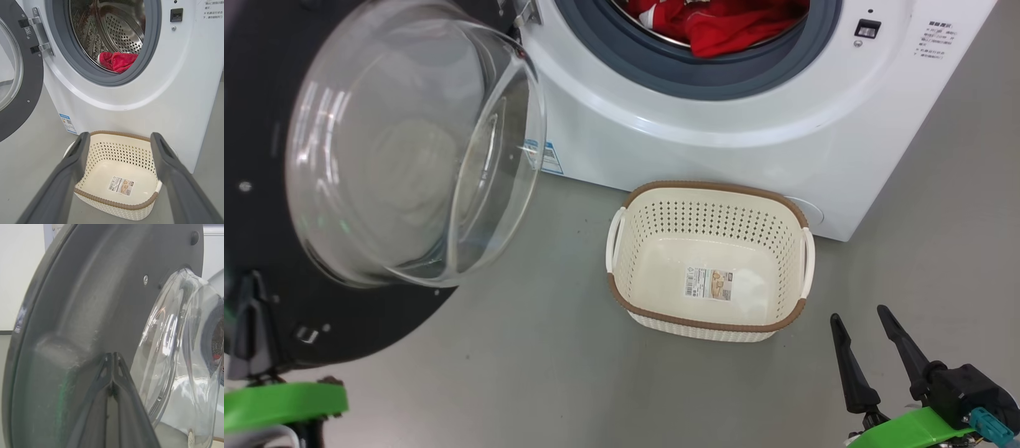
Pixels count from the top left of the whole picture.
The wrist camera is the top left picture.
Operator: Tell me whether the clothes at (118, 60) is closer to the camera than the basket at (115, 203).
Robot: no
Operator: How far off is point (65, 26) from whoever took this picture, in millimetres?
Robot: 500 millimetres
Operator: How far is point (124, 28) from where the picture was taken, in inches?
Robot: 29 inches
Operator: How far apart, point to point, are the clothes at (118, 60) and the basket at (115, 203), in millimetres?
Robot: 407 millimetres
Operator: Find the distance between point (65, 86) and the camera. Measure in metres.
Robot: 0.56 metres
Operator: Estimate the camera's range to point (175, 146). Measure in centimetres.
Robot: 45 centimetres
